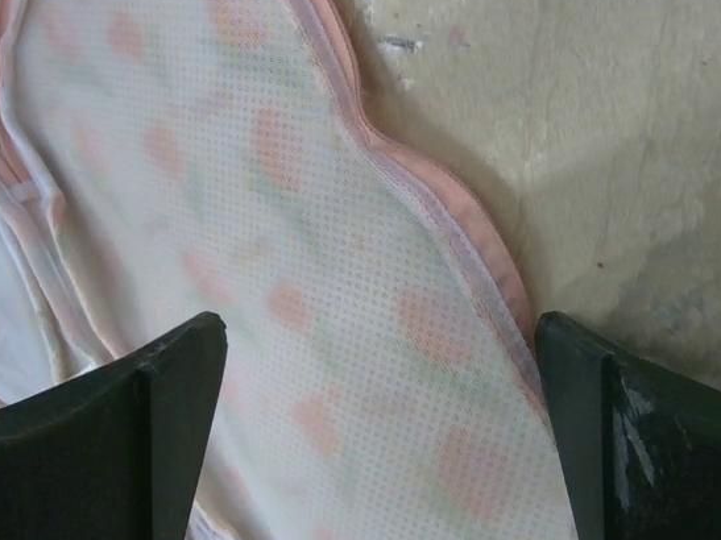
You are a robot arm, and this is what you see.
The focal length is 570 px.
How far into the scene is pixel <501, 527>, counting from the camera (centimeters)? 18.0 centimeters
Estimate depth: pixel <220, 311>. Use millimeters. 233 millimeters
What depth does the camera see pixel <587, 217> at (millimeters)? 138 millimeters
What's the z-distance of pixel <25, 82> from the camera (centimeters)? 27.0 centimeters
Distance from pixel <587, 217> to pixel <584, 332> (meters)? 0.031 meters
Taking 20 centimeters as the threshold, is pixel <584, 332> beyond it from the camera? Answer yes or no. no
